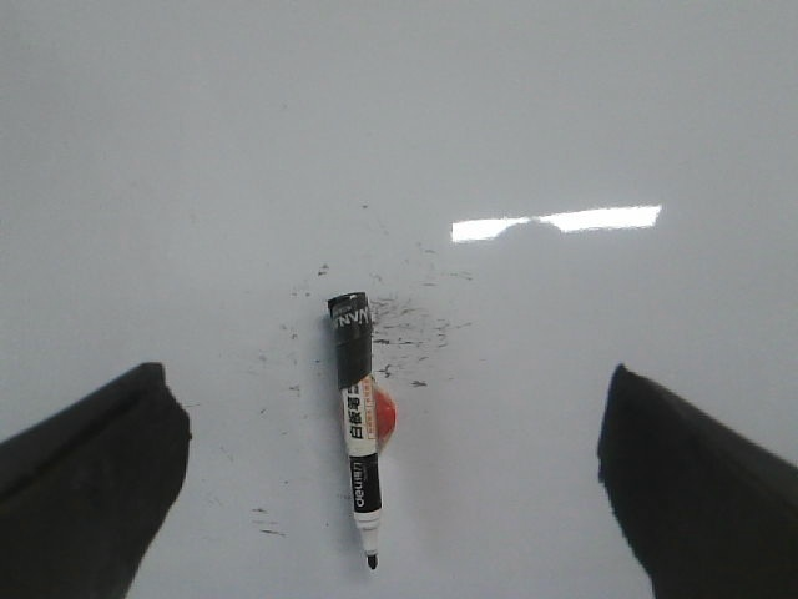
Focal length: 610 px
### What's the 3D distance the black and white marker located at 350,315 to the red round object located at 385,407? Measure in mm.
57

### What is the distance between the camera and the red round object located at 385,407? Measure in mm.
329

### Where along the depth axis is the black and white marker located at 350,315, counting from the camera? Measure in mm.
310

